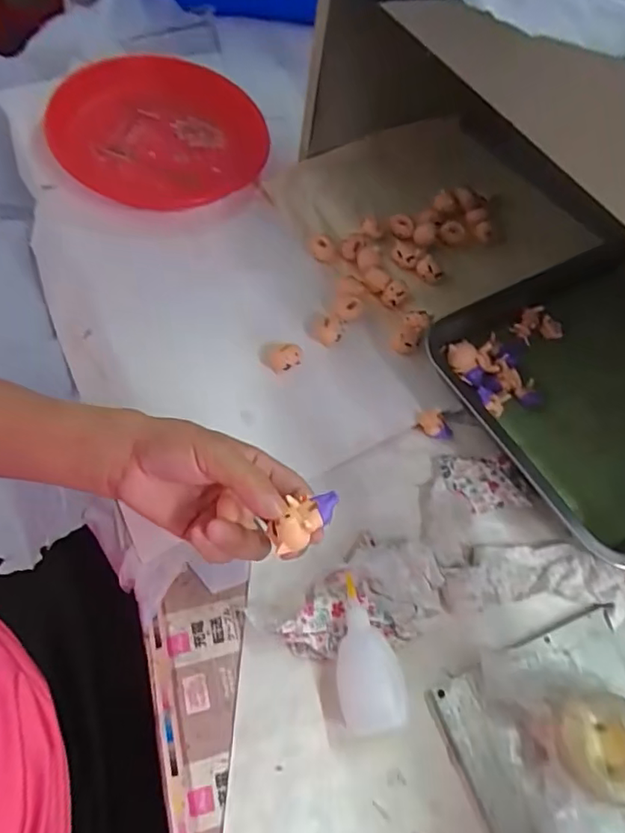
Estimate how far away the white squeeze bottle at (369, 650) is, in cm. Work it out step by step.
Opposite edges: (350, 573), (377, 734)
Real size ~ 11.8 cm
Size in pixels = sqrt((377 - 350)**2 + (734 - 573)**2) = 163 px
Focal length ~ 540 px
Distance = focal length * real size / size in pixels = 540 * 11.8 / 163 = 39.1 cm
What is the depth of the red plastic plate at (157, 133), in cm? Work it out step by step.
Opposite edges: (43, 130), (269, 131)
Real size ~ 27.9 cm
Size in pixels = sqrt((269 - 43)**2 + (131 - 130)**2) = 226 px
Distance = focal length * real size / size in pixels = 540 * 27.9 / 226 = 66.7 cm
